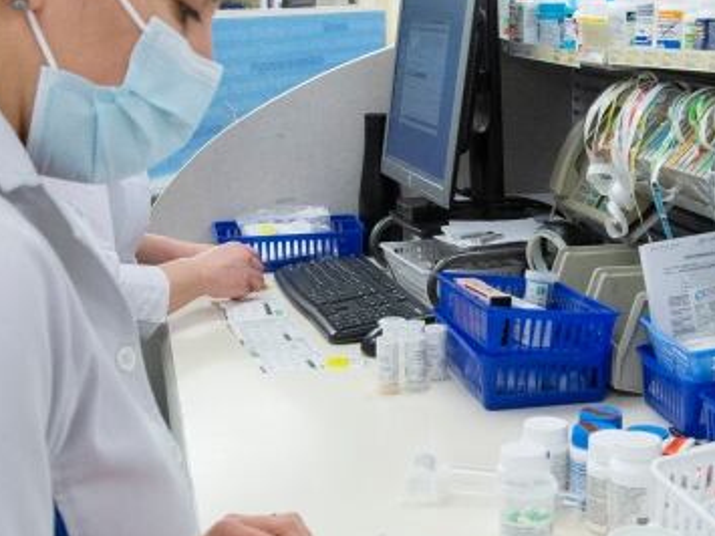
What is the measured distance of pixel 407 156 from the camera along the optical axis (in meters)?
2.55

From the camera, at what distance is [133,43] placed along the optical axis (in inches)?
37.3

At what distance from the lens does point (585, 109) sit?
8.59 feet

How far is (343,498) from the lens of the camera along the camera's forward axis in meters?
1.46

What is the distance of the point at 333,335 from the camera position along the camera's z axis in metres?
2.08

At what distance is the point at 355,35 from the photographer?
4931 millimetres

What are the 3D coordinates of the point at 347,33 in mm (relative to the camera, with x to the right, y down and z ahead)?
(-46, -1045, 4887)

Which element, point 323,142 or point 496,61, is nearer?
point 496,61

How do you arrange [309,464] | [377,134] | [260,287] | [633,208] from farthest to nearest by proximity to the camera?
[377,134] > [260,287] > [633,208] > [309,464]

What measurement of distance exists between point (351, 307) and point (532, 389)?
0.54 m

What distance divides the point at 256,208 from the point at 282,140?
0.63 feet

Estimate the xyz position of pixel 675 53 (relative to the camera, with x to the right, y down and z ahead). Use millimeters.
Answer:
(479, -324, 1673)

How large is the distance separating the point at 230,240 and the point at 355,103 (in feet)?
1.64

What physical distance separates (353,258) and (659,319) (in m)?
1.03

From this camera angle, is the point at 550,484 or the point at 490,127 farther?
the point at 490,127

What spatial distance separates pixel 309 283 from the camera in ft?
7.82

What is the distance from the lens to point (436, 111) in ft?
7.68

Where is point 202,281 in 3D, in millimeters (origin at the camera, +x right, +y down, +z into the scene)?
(-323, 27, 2280)

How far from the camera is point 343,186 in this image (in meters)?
2.92

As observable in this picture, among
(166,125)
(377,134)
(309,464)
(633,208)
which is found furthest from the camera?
(377,134)

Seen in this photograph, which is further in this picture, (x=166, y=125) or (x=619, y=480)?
(x=619, y=480)

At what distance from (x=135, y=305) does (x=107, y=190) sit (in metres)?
0.22

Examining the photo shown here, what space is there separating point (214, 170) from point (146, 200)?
0.58 m
